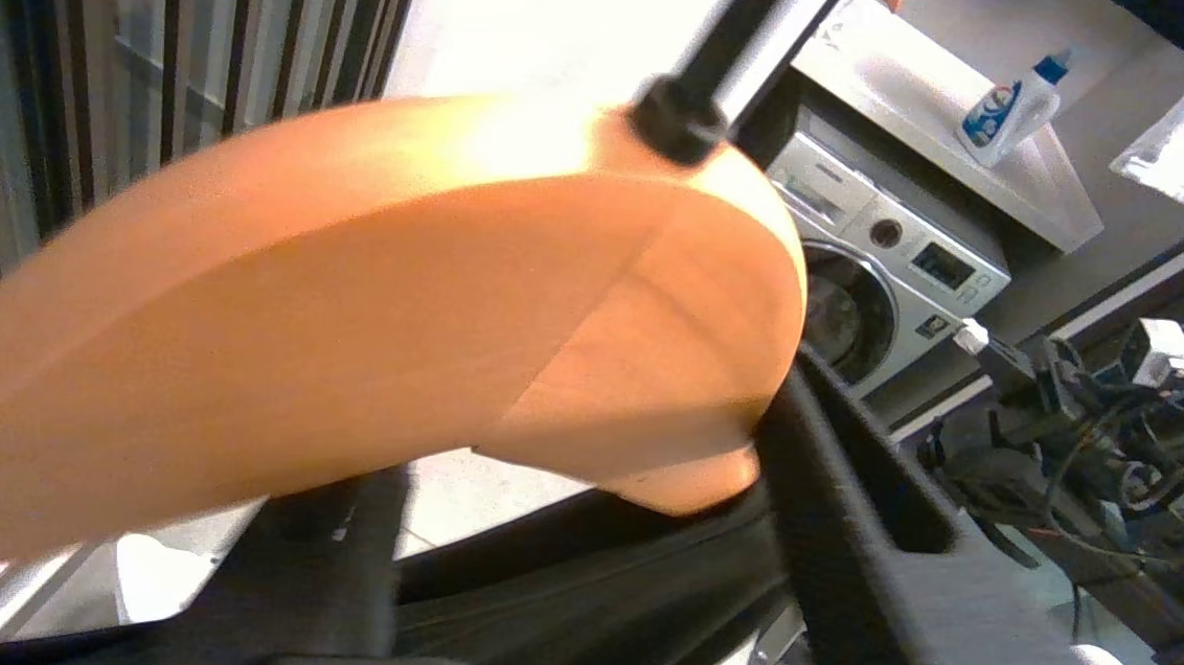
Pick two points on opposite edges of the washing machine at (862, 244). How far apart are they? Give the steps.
Real size ≈ 54.4 cm
Endpoints: (778, 149), (945, 338)
Size in the image = √((945 − 778)² + (338 − 149)²) = 252 px
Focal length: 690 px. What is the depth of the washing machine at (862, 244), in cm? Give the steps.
Depth = focal length × real size / size in the image = 690 × 54.4 / 252 = 149.0 cm
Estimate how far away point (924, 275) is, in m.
1.40
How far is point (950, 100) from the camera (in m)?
1.57
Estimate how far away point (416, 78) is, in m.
1.47
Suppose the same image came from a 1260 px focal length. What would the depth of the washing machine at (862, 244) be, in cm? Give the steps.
Depth = focal length × real size / size in the image = 1260 × 54.4 / 252 = 272.0 cm
